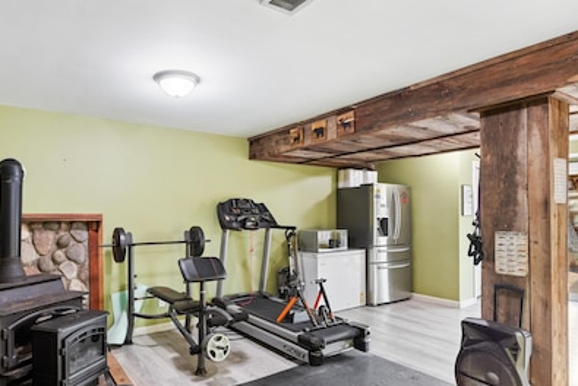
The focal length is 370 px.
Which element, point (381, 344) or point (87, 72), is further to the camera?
point (381, 344)

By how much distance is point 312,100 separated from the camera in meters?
3.80

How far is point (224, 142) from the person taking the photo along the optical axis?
5198mm

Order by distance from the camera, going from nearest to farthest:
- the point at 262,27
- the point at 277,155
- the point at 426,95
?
the point at 262,27 < the point at 426,95 < the point at 277,155

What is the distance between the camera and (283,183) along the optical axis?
586 cm

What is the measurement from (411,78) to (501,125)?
77 cm

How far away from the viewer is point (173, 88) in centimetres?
295

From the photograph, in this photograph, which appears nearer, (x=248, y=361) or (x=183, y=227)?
(x=248, y=361)

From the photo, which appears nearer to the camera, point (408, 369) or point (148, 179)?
point (408, 369)

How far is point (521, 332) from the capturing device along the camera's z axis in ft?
8.67

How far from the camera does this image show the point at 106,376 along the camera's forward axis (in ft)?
9.73

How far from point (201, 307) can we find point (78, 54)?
2321 mm

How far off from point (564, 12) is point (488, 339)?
2085mm

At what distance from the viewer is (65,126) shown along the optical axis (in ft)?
12.8

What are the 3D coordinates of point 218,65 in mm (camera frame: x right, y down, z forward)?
(-555, -964, 2825)

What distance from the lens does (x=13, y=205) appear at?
304 cm

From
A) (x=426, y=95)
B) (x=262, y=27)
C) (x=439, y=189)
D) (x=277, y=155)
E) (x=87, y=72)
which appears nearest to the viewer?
(x=262, y=27)

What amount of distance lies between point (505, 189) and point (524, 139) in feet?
1.22

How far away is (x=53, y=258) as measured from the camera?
3.68m

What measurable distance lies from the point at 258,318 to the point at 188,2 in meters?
3.38

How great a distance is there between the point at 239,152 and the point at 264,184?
64 centimetres

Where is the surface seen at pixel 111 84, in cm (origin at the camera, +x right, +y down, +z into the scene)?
(-155, -94, 311)

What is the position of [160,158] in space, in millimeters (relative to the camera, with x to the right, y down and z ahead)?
(-1659, -427, 4571)
